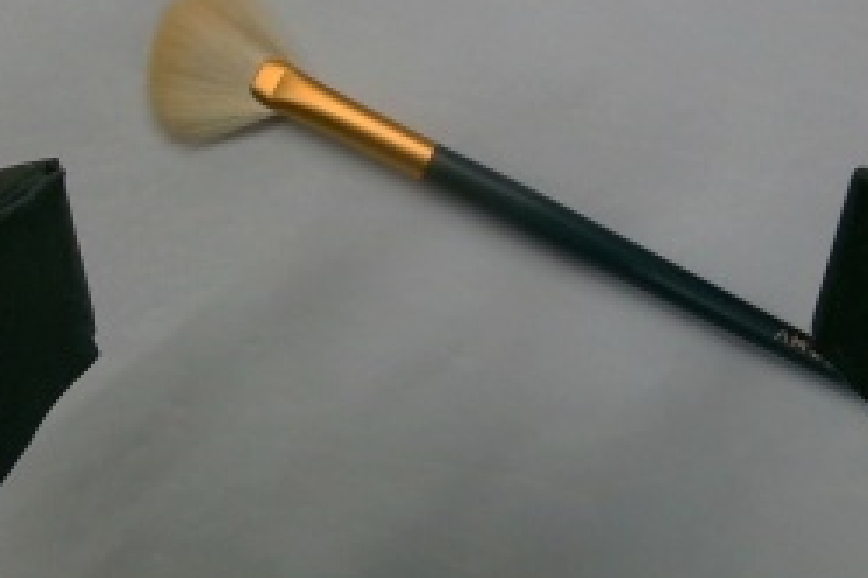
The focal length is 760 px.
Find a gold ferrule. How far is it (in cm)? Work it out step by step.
Pixel: (288, 92)
Edge pixels: (255, 74), (428, 160)
Span in pixels = √((428 − 255)² + (160 − 74)²) = 193 px
Physical span ≈ 3.6 cm
Depth = focal length × physical span / span in pixels = 760 × 3.6 / 193 = 14.2 cm
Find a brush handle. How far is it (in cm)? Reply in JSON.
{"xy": [477, 183], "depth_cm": 14.1}
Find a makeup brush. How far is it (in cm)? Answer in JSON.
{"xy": [225, 78], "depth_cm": 14.2}
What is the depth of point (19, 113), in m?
0.14
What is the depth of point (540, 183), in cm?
14.7
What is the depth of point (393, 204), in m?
0.14
